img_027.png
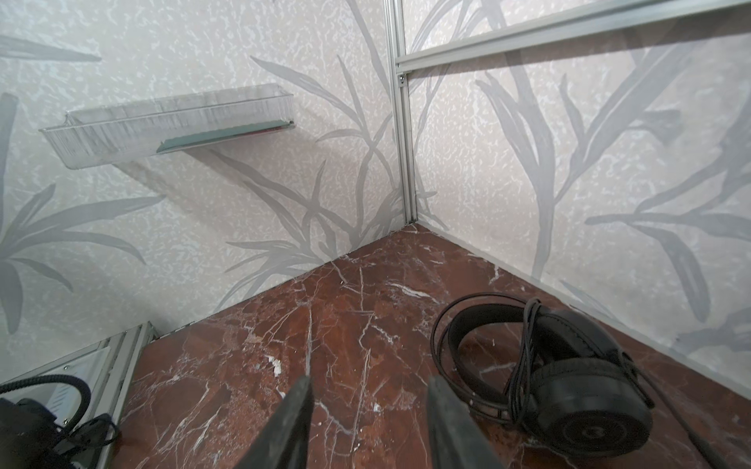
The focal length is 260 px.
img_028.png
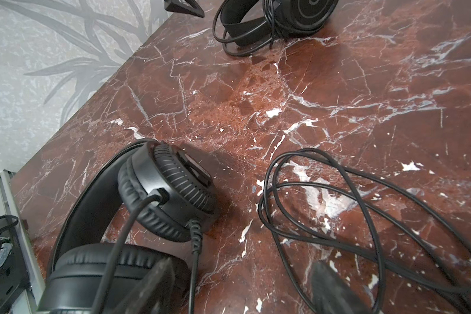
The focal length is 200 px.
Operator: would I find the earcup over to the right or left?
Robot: Left
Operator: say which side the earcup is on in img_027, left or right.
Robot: Right
